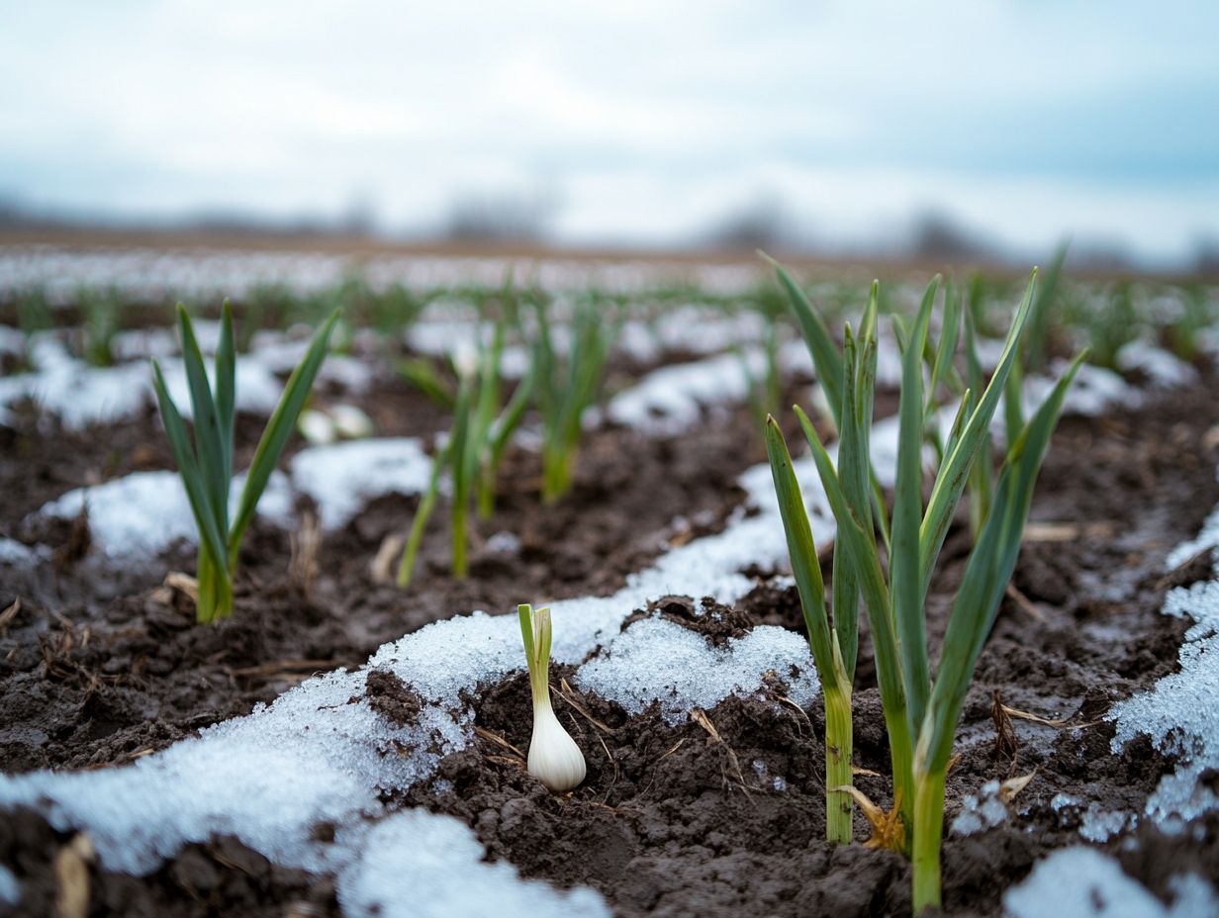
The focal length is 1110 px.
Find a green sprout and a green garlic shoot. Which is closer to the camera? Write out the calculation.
Green sprout: at (908, 575), depth ≈ 35.1 cm
Green garlic shoot: at (219, 451), depth ≈ 50.5 cm
Comparison: 35.1 < 50.5
Answer: green sprout
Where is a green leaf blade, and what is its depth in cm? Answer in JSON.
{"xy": [280, 426], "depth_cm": 52.6}
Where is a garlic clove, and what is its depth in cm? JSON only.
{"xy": [553, 753], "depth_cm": 42.7}
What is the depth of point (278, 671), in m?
0.53
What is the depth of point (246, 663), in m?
0.54
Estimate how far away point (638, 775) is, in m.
0.44
